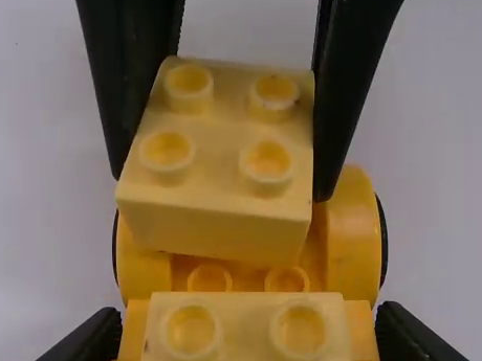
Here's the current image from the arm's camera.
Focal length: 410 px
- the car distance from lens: 0.084 m
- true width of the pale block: 0.032 m
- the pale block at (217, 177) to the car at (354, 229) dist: 0.032 m
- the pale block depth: 0.069 m
